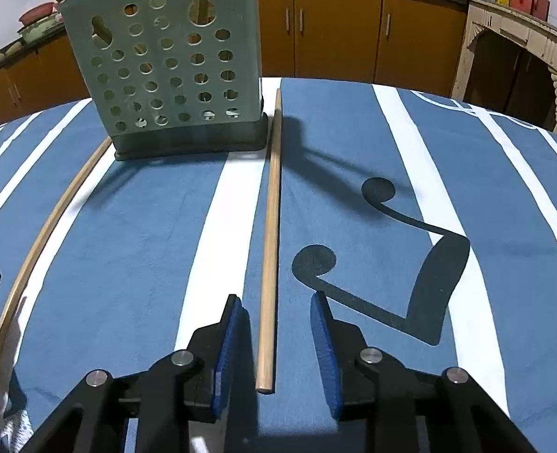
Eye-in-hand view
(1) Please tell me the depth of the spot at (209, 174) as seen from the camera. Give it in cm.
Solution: Its depth is about 20 centimetres.
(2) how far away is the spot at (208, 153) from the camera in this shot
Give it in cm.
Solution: The depth is 21 centimetres.
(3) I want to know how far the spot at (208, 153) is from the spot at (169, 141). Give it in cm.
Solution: Looks like 3 centimetres.
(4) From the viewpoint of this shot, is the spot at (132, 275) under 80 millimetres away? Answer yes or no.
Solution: No
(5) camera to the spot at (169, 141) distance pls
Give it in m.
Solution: Maybe 0.21 metres.
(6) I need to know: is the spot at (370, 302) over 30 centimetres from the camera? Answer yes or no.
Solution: No
